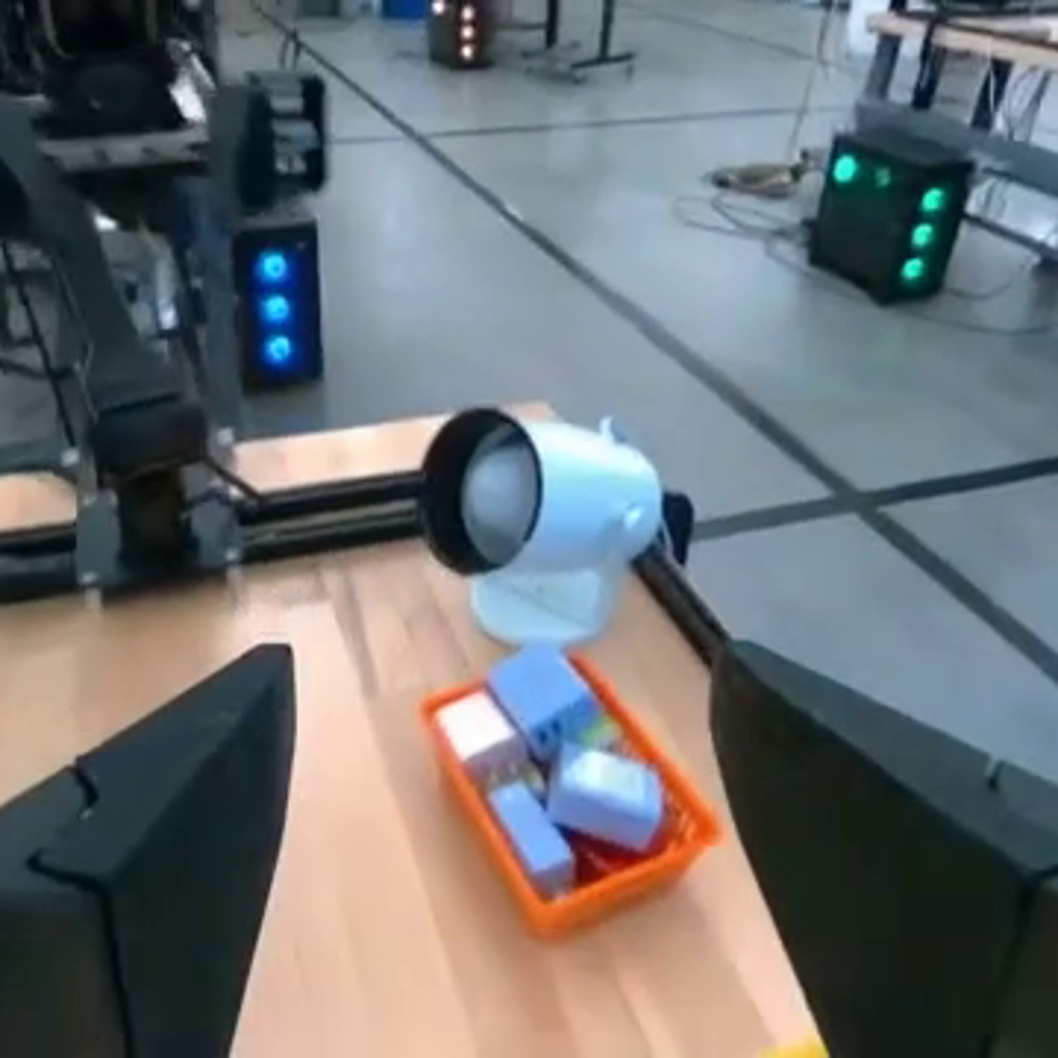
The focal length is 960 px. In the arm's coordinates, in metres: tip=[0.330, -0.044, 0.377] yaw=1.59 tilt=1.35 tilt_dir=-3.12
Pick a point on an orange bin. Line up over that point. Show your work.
Orange bin: pixel (556, 915)
Spot straight below the gripper: below the image
Error right in the image ≈ 0.051 m
Error up in the image ≈ 0.211 m
Image right, in the arm's axes = (cos(yaw), sin(yaw)) = (cos(1.59), sin(1.59)) = (-0.019, 1.000)
Image up, in the arm's axes = (-sin(yaw), cos(yaw)) = (-1.000, -0.019)
Move = error right * image right + error up * image up = 0.051 * (-0.019, 1.000) + 0.211 * (-1.000, -0.019) = (-0.212, 0.047) m
Goal = tip + move = (0.330, -0.044) + (-0.212, 0.047) = (0.118, 0.003) m
Length of the move = sqrt((-0.212)^2 + 0.047^2) = 0.217 m
Lined up already (within 0.02 m)? 0.217 >= 0.02, so no
